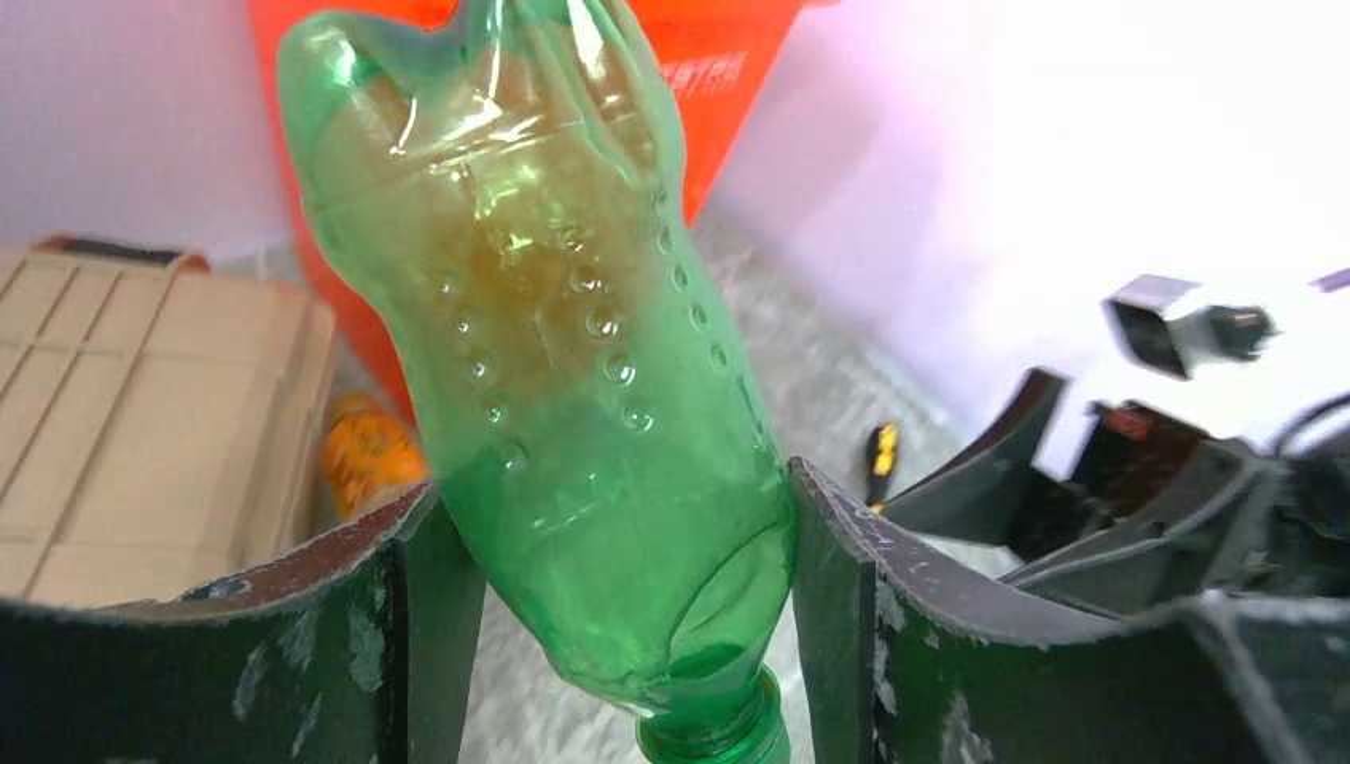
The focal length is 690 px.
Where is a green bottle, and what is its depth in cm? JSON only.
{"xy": [484, 136], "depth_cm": 9.2}
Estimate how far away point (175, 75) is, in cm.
47.9
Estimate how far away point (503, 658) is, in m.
0.471
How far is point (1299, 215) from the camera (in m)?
0.528
